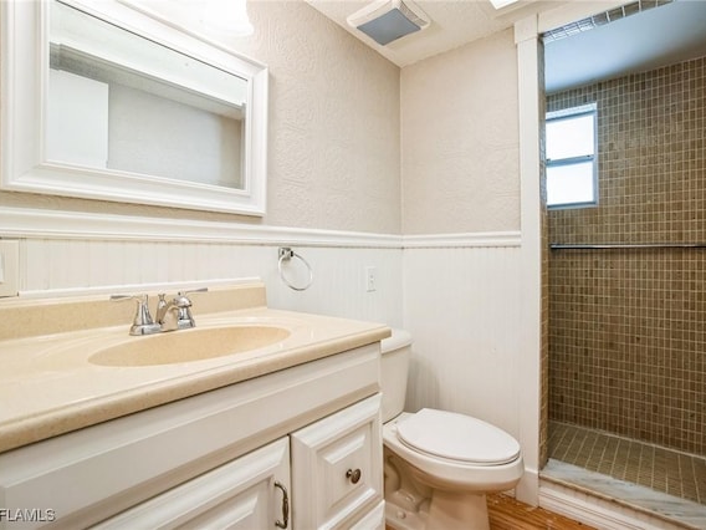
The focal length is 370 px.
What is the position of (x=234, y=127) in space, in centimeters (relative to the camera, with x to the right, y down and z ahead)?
(-40, -47, 127)

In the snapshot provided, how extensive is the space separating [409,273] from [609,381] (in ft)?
4.53

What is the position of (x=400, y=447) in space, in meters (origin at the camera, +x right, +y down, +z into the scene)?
(0.18, 0.66, 1.33)

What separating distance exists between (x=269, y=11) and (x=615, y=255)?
2.19 meters

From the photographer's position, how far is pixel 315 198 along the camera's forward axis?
1.55m

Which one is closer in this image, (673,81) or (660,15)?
(660,15)

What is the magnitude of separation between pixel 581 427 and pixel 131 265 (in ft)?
8.22

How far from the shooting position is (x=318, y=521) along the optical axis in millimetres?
770

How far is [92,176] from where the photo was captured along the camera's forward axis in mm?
965

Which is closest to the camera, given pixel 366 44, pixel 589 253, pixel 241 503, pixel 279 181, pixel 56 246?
pixel 241 503

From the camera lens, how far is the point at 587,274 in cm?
221

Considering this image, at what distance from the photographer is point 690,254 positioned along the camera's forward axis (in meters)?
1.89

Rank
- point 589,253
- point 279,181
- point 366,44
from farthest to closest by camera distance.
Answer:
point 589,253 → point 366,44 → point 279,181

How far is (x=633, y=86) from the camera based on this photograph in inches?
81.0

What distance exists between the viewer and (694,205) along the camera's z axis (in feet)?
6.18

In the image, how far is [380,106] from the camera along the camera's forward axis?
6.22ft

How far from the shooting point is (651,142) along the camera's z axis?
2.00 metres

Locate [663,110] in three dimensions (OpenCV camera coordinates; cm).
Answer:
(171, -85, 197)

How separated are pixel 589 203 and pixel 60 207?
2541mm

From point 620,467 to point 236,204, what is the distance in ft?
6.85

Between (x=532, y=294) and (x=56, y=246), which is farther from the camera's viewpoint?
(x=532, y=294)

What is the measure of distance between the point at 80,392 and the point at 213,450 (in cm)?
21

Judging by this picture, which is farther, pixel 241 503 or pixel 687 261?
pixel 687 261
